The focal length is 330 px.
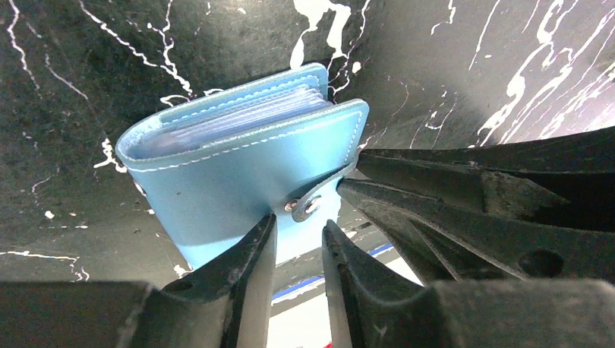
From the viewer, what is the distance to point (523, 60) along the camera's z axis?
0.588 ft

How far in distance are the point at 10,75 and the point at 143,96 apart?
0.029m

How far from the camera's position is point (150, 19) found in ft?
0.262

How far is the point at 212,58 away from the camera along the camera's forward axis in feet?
0.313

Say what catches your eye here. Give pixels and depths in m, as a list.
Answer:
- blue card holder (236, 169): 0.110 m
- marbled table (77, 86): 0.083 m

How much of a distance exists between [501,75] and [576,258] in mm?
132

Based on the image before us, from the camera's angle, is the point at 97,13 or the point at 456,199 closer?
the point at 97,13

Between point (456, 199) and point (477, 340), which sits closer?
point (477, 340)

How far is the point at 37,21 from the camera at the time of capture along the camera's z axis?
0.229 ft

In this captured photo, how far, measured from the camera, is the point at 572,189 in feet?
0.313

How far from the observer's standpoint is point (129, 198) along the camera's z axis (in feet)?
0.396

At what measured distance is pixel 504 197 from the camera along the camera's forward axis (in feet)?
0.372

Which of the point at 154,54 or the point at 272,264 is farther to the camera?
the point at 272,264

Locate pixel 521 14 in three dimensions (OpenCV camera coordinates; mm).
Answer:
(95, -71, 147)

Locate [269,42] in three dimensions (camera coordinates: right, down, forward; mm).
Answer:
(-12, -40, 100)

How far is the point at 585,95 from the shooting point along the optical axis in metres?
0.268

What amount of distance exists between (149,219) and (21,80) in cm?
7.1

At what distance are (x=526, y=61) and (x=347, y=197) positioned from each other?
0.131 metres
